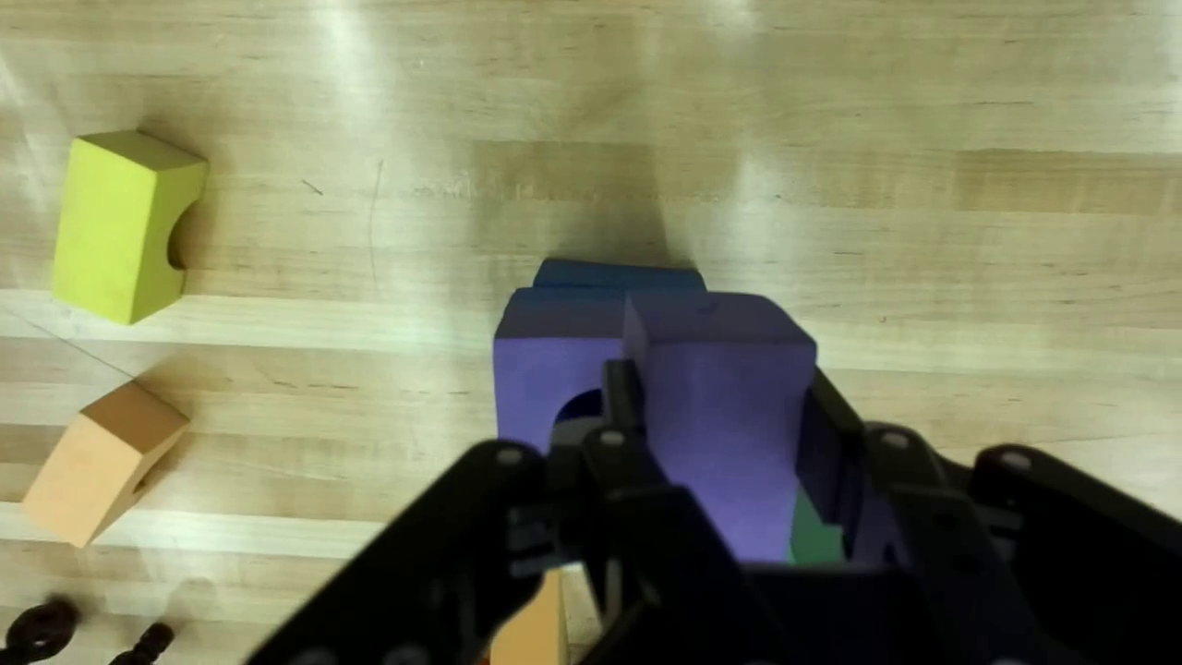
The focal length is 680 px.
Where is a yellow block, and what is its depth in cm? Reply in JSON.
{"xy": [133, 176], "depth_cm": 27.9}
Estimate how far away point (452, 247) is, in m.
0.320
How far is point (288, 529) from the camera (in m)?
0.386
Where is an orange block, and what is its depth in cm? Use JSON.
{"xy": [125, 430], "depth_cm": 33.3}
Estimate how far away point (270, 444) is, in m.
0.365
